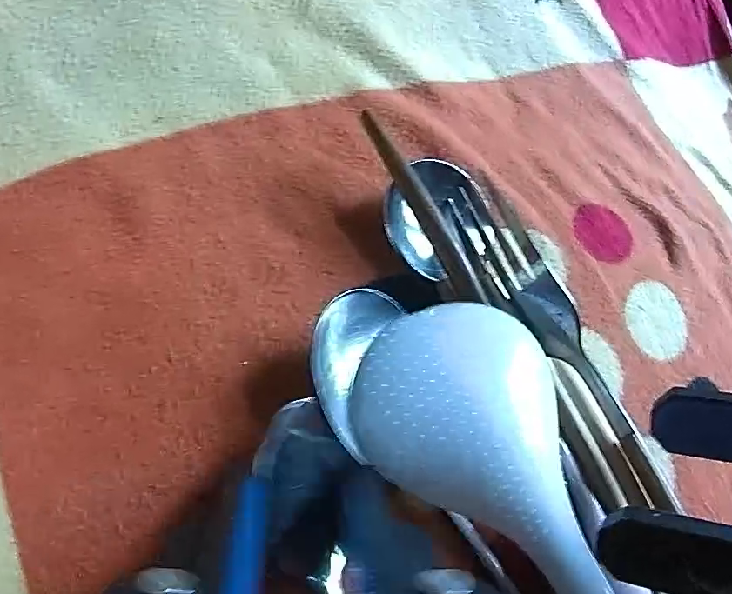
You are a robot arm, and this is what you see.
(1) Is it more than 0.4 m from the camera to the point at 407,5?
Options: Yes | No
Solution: No
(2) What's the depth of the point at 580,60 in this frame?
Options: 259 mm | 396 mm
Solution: 259 mm
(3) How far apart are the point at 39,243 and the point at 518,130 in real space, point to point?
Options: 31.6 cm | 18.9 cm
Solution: 18.9 cm
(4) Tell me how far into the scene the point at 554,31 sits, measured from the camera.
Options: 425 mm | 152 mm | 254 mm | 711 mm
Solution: 254 mm
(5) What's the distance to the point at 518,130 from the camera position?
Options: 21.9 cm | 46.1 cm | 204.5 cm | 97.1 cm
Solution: 21.9 cm
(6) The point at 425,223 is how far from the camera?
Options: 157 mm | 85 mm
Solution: 157 mm
